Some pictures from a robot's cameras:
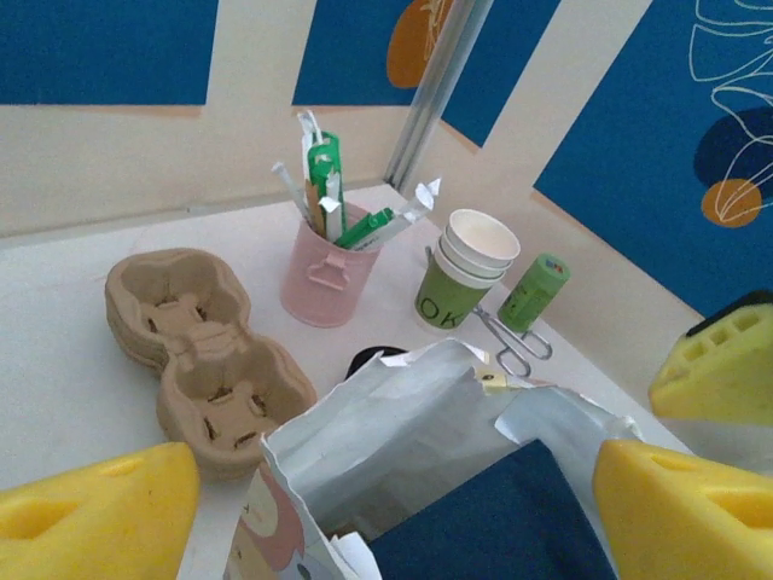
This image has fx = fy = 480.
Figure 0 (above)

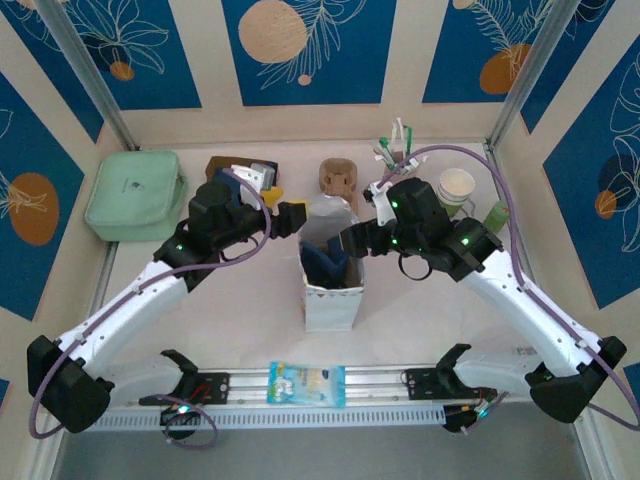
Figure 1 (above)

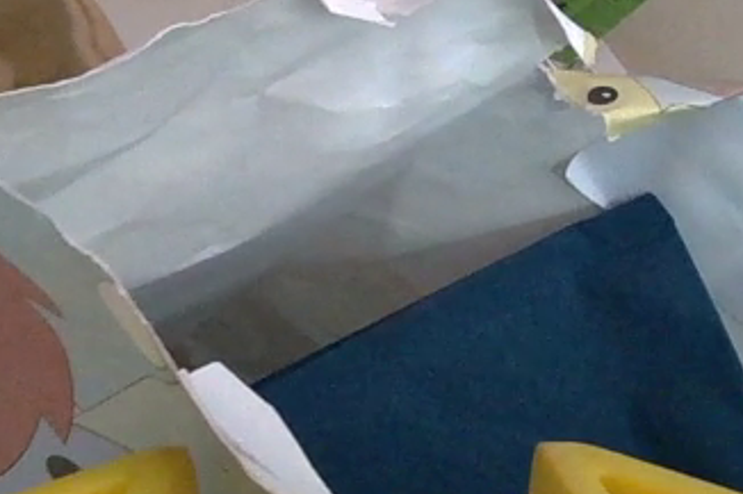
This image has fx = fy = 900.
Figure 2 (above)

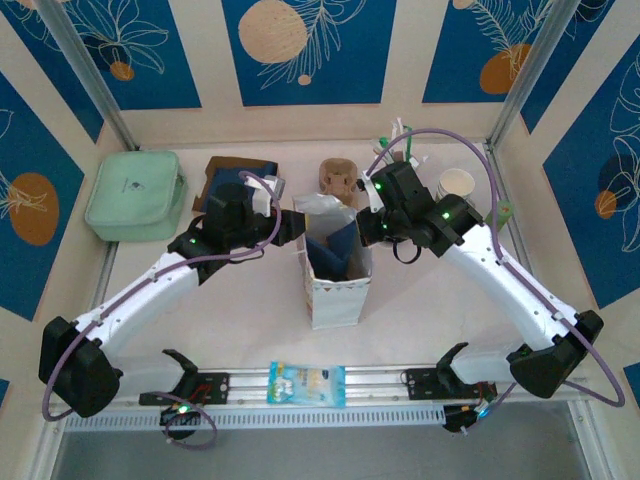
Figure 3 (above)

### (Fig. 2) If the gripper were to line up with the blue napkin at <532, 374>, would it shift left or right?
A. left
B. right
B. right

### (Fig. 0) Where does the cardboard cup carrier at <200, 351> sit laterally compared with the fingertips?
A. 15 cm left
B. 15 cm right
A. 15 cm left

